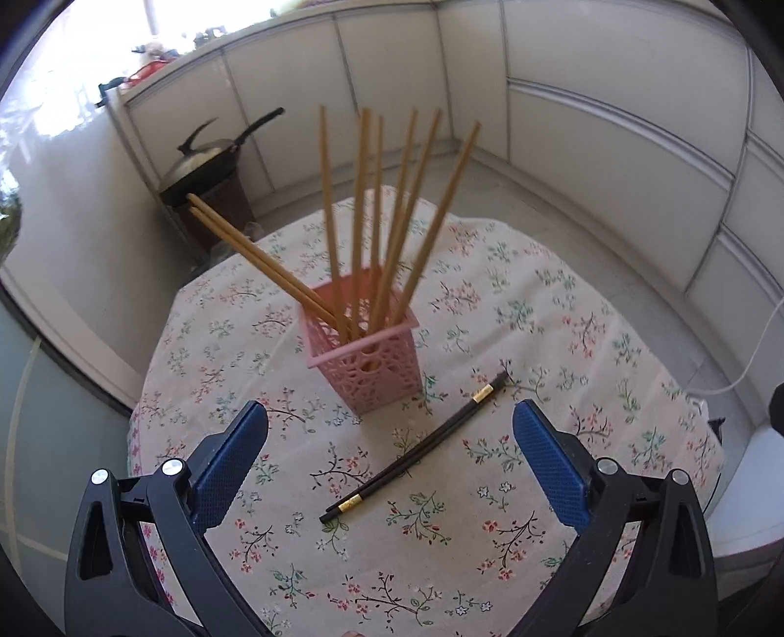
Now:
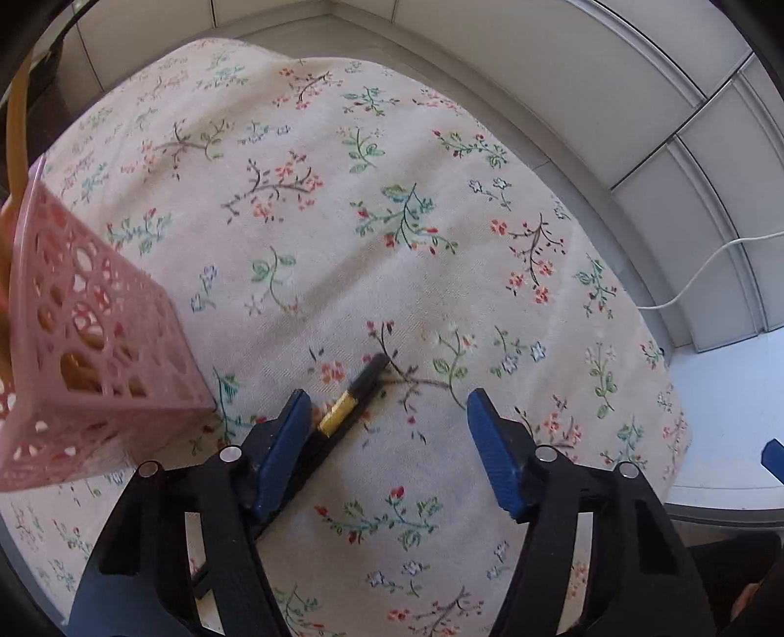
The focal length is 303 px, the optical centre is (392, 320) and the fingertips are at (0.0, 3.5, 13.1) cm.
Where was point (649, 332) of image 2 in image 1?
[670, 377]
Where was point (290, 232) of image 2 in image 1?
[465, 319]
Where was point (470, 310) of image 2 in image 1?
[548, 358]
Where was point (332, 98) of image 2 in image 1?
[481, 249]
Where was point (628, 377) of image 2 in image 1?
[650, 402]
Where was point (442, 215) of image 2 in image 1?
[537, 315]
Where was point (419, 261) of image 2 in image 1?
[525, 335]
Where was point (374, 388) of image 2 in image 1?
[500, 387]
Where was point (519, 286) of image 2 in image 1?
[575, 349]
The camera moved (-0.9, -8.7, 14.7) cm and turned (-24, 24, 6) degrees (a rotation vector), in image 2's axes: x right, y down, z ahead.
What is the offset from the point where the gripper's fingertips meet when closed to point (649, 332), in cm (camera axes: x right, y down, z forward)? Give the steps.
Match in image 1: (670, 377)
Lens distortion: too large to triangulate
Estimated depth ~ 16.2 cm
Right of the camera ~ 18.9 cm
Down from the camera ~ 0.9 cm
Offset = (right, down, depth) - fingertips = (18.9, 0.9, 16.2) - (0.0, 3.5, 13.1) = (18.9, -2.6, 3.1) cm
Between the fingers? no
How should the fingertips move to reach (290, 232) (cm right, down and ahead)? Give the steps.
Match in image 1: (465, 319)
Lens distortion: too large to triangulate
Estimated depth ~ 13.7 cm
Right of the camera ~ -4.9 cm
Down from the camera ~ -4.3 cm
Offset = (right, down, depth) - fingertips = (-4.9, -4.3, 13.7) - (0.0, 3.5, 13.1) = (-4.9, -7.8, 0.6) cm
Between the fingers? no
